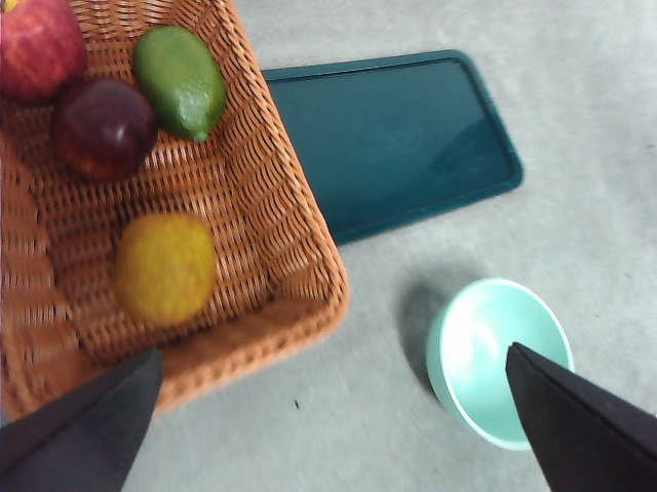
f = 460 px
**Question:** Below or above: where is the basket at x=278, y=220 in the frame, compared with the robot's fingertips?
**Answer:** Above.

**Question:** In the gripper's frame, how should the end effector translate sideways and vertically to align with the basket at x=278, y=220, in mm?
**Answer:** left by 42, then down by 27

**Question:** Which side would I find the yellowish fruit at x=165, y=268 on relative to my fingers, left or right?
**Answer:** left

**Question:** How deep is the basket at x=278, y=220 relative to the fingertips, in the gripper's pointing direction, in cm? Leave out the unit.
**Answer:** 21.0

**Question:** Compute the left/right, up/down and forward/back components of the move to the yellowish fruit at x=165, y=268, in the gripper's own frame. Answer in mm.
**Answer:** left by 101, then down by 37, then forward by 147

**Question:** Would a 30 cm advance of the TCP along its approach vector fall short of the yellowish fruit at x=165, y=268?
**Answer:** Nope.

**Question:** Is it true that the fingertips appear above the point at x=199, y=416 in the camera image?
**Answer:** Yep.

